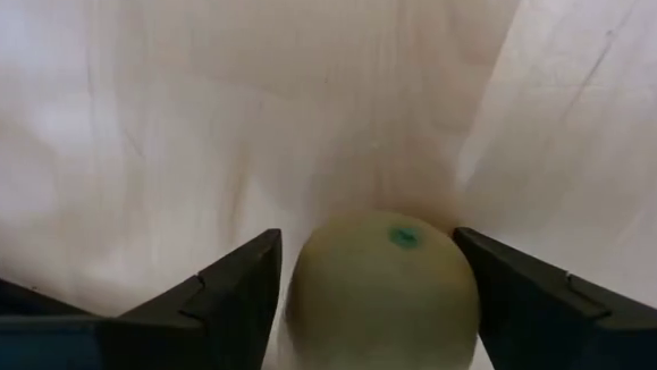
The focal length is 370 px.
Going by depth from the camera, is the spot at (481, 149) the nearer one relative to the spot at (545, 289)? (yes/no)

no

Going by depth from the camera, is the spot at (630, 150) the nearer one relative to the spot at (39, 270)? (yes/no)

yes

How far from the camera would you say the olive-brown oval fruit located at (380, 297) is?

I'd say 79 mm.

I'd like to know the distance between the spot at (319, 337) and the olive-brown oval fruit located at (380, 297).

They're about 17 mm apart.

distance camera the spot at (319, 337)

82 mm, roughly.

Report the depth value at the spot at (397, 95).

I'd estimate 97 mm.

